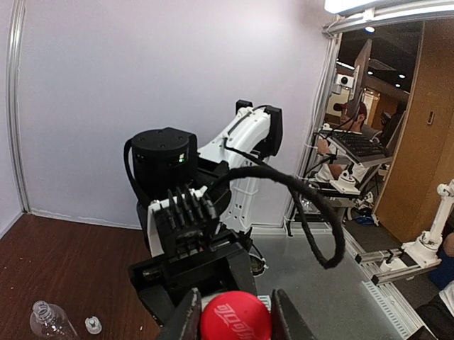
[request] Suppose a tracker confused the two and placed the red cap @ (235, 315) at the small bottle @ (50, 322)'s location. In the image, is its error toward the left or right?
[reply] Left.
[request] In the camera image, which side of the small bottle @ (50, 322), left or right, is the one farther from the gripper?
[reply] Left.
[request] Which fits the blank to make this false, farther from or closer to: 'the red cap @ (235, 315) is ___ the camera than the small bottle @ (50, 322)'?
[reply] Farther from.
